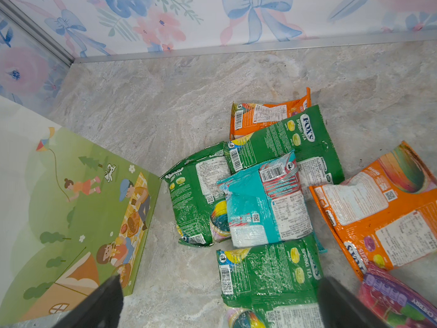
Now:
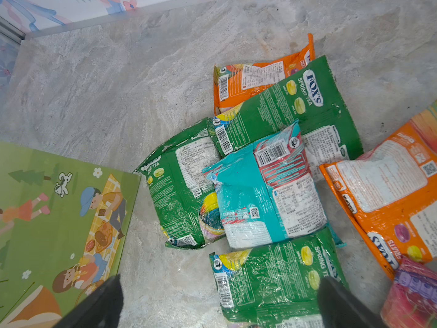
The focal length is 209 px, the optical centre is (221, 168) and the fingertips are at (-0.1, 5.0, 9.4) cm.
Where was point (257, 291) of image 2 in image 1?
[253, 282]
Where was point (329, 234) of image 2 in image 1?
[313, 240]
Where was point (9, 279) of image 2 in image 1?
[71, 238]
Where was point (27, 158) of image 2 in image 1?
[89, 148]
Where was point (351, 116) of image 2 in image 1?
[336, 151]
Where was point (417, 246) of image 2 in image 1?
[381, 255]
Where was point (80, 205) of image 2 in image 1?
[119, 192]
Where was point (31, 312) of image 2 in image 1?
[80, 274]
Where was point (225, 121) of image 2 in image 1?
[238, 145]
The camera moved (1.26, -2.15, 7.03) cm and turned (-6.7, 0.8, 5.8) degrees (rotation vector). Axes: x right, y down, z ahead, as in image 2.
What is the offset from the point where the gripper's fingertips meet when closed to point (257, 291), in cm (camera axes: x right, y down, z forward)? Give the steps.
Match in image 1: (253, 282)
Lens distortion: small
With the camera's turn undone = (253, 282) rotated by (6.7, -0.8, -5.8) degrees = (258, 249)
Parallax in y = 249 − 291 = -42 px
Pixels from centre = 249 − 168 = 81 px
Depth = (focal length × move down − pixels from centre × move ahead) / parallax = (209 × (-2.15) − 81 × 7.03) / (-42) = (-449.35 − 569.43) / (-42) = -1018.78 / (-42) = 24.3 cm
Right of the camera ≈ 4.3 cm
Down from the camera ≈ 13.4 cm
From the fingertips = (right, down, depth) − fingertips = (4.3, 13.4, 24.3) − (-0.1, 5.0, 9.4) = (4.4, 8.4, 14.9) cm
Between the fingers? no
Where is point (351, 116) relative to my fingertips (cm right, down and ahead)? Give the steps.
Match in image 1: (336, 151)
Lens distortion: small
With the camera's turn undone = (336, 151) rotated by (6.7, -0.8, -5.8) degrees = (331, 115)
Parallax in x = 331 − 351 = -20 px
Pixels from centre = 331 − 221 = 110 px
Depth = (focal length × move right − pixels from centre × move ahead) / parallax = (209 × 1.26 − 110 × 7.03) / (-20) = (263.34 − 773.3) / (-20) = -509.96 / (-20) = 25.5 cm
Right of the camera ≈ 16.1 cm
Down from the camera ≈ -6.1 cm
From the fingertips = (right, down, depth) − fingertips = (16.1, -6.1, 25.5) − (-0.1, 5.0, 9.4) = (16.2, -11.1, 16.1) cm
Between the fingers? no
